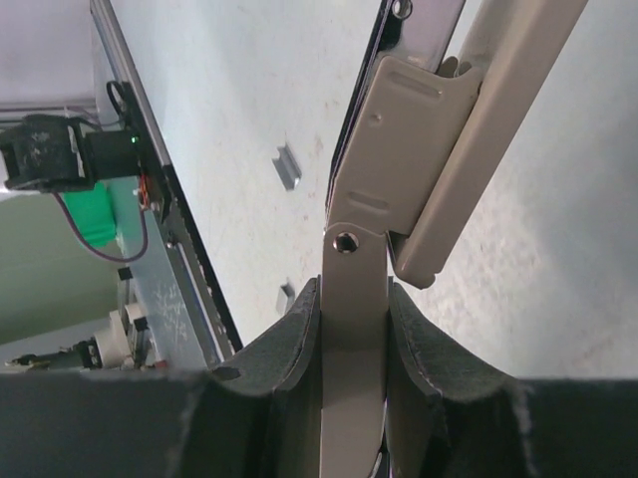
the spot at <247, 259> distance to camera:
38.7 centimetres
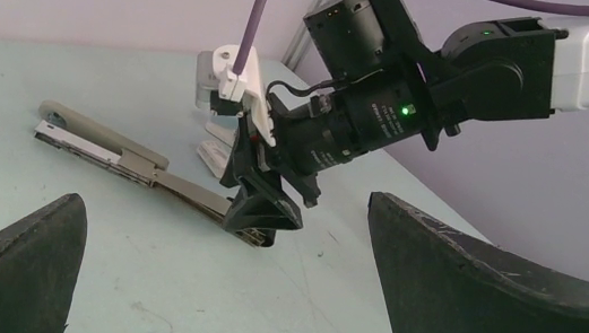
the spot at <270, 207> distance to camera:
42.8 centimetres
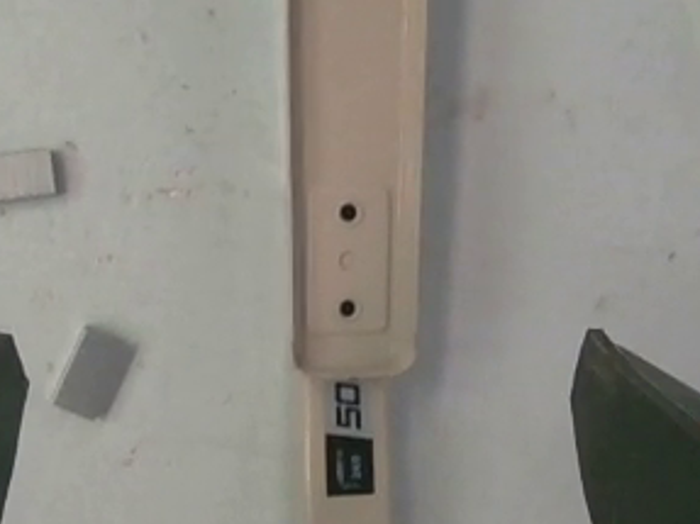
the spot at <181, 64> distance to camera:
28.6 centimetres
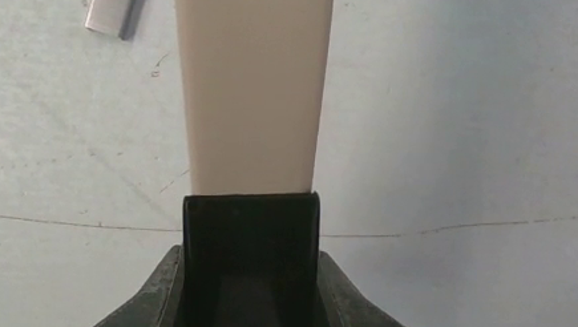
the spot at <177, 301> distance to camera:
10.4 centimetres
